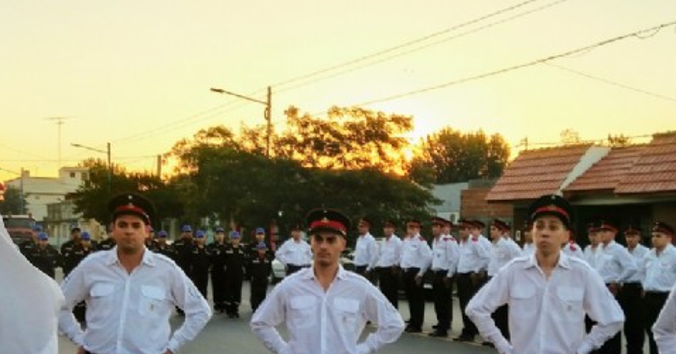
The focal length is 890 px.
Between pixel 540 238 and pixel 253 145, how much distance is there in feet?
123

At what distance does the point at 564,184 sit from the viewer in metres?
29.0

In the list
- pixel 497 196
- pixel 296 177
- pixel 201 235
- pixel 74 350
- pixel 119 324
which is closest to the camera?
pixel 119 324

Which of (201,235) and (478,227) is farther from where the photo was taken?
(201,235)

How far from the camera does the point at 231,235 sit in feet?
70.5

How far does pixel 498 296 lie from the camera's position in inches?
253

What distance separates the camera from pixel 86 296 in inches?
257

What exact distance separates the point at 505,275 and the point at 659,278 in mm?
8068

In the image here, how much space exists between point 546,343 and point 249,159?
114 ft

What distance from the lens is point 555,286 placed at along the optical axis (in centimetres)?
621

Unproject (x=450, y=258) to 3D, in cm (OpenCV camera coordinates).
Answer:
(227, 164, 1794)

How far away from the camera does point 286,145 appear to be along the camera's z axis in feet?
137

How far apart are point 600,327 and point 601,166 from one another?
23652 millimetres

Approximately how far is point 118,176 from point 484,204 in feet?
109

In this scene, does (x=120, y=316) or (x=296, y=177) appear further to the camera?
(x=296, y=177)

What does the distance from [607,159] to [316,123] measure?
16107 millimetres

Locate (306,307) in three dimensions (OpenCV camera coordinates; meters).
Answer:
(-0.23, 0.94, 6.34)

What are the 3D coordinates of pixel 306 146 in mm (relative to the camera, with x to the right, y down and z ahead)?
(-1493, -1424, 41575)

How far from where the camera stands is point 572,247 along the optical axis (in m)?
14.9

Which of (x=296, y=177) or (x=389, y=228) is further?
(x=296, y=177)

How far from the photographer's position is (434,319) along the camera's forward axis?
65.8ft

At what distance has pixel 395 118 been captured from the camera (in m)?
42.0

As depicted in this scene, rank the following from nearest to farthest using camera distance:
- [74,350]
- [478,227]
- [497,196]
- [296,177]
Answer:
[74,350], [478,227], [497,196], [296,177]
